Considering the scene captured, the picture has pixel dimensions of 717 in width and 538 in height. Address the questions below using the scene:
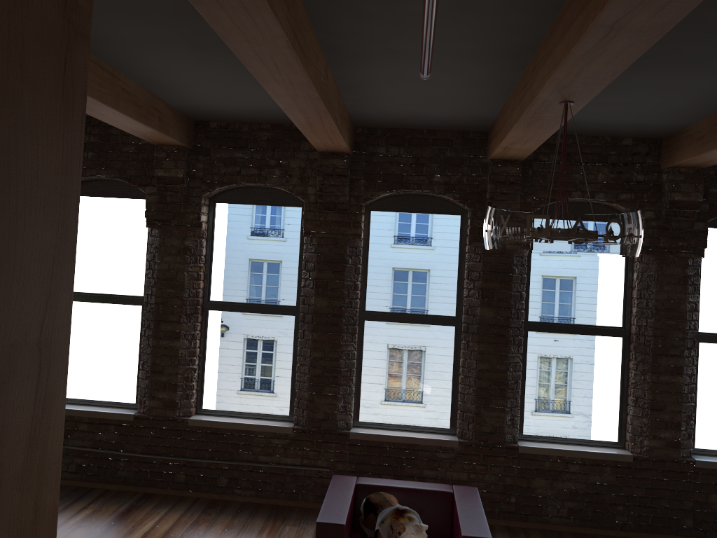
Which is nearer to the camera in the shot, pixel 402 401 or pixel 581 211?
pixel 581 211

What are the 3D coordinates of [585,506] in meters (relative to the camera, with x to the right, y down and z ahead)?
(1.94, 2.27, 5.29)

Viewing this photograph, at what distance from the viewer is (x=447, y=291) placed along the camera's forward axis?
5.64 m

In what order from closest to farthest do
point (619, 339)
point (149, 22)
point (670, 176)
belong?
point (149, 22), point (670, 176), point (619, 339)

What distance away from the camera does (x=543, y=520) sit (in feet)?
17.4

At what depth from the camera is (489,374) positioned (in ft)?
17.7

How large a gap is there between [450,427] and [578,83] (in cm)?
357

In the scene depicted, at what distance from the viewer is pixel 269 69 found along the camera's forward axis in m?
3.04

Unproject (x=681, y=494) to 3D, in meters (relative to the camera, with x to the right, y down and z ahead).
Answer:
(2.72, 2.14, 5.23)

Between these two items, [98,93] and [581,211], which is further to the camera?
[98,93]

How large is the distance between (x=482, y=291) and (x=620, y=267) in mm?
1262

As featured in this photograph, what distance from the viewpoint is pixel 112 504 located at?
5.32 metres

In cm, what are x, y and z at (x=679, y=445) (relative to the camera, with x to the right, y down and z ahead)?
(271, 174, 524)

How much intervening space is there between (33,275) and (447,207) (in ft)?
16.0

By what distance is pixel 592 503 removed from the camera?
17.3ft

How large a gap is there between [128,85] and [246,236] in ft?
6.23

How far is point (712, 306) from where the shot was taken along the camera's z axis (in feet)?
17.9

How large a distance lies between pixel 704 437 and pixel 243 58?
5.04m

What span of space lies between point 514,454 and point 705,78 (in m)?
3.35

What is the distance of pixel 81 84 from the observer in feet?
3.41

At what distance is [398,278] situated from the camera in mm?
5685

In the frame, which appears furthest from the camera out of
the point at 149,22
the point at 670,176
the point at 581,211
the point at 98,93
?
the point at 670,176

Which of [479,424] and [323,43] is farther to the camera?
[479,424]
